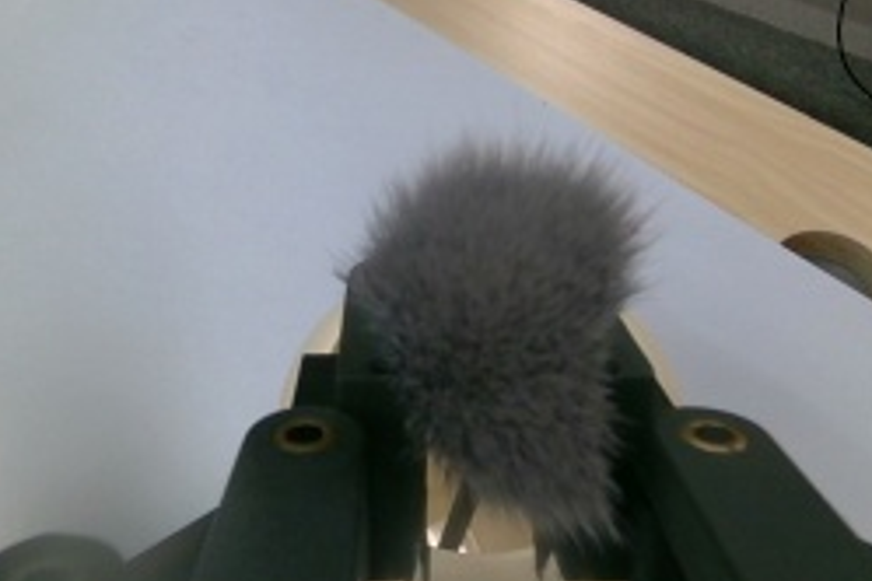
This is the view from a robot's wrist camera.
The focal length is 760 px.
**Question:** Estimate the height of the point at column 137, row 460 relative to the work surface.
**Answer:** It's 0.000 m up.

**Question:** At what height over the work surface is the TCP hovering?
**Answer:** I'd estimate 0.169 m.

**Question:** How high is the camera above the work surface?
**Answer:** It's 0.264 m up.

